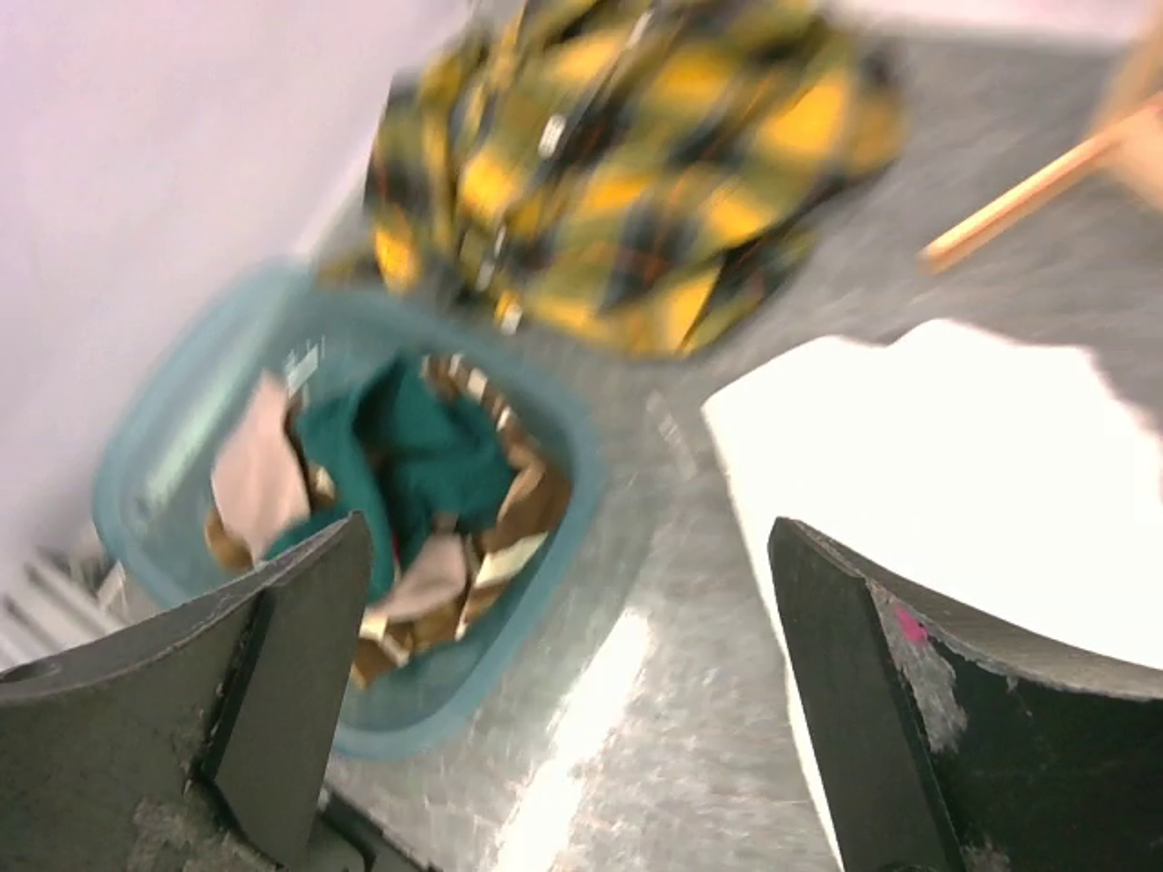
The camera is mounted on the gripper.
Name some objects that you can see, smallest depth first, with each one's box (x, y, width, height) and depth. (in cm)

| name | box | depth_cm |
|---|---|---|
| white cloth | [703, 322, 460, 347] | 37.6 |
| brown patterned cloth | [353, 354, 218, 333] | 42.8 |
| beige cloth | [360, 532, 109, 107] | 45.4 |
| dark green cloth | [269, 356, 245, 245] | 45.6 |
| yellow plaid cloth | [365, 0, 536, 356] | 49.3 |
| beige cloth | [211, 372, 100, 189] | 49.4 |
| teal plastic basket | [94, 263, 509, 496] | 60.4 |

